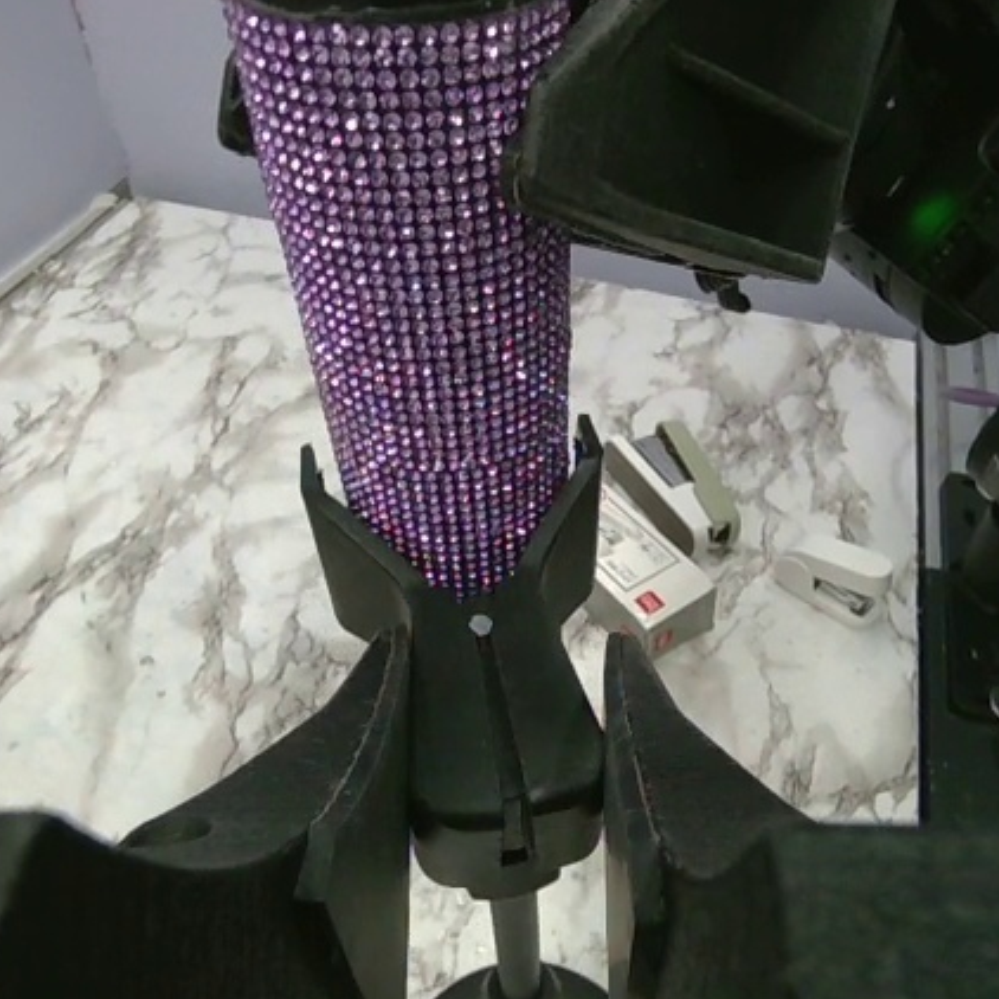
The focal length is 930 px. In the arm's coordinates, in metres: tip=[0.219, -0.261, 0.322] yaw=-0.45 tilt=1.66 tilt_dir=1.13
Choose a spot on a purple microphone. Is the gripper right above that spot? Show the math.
Purple microphone: at (387, 72)
Where the gripper would land: (517, 656)
Gap right in the picture ≈ -0.015 m
Gap up in the picture ≈ 0.017 m
Picture right, in the arm's axes = (cos(yaw), sin(yaw)) = (cos(-0.45), sin(-0.45)) = (0.900, -0.435)
Picture up, in the arm's axes = (-sin(yaw), cos(yaw)) = (0.435, 0.900)
Move = gap right × picture right + gap up × picture up = -0.015 × (0.900, -0.435) + 0.017 × (0.435, 0.900) = (-0.006, 0.022) m
New position = tip + move = (0.219, -0.261) + (-0.006, 0.022) = (0.213, -0.239) m
Distance to move = √((-0.006)² + 0.022²) = 0.023 m
Lined up (within 0.02 m)? 0.023 ≥ 0.02, so no
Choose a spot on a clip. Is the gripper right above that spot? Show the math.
Clip: at (839, 576)
Where the gripper would land: (517, 656)
Gap right in the picture ≈ 0.175 m
Gap up in the picture ≈ 0.274 m
Picture right, in the arm's axes = (cos(yaw), sin(yaw)) = (cos(-0.45), sin(-0.45)) = (0.900, -0.435)
Picture up, in the arm's axes = (-sin(yaw), cos(yaw)) = (0.435, 0.900)
Move = gap right × picture right + gap up × picture up = 0.175 × (0.900, -0.435) + 0.274 × (0.435, 0.900) = (0.277, 0.170) m
New position = tip + move = (0.219, -0.261) + (0.277, 0.170) = (0.496, -0.091) m
Distance to move = √(0.277² + 0.170²) = 0.325 m
Lined up (within 0.02 m)? 0.325 ≥ 0.02, so no
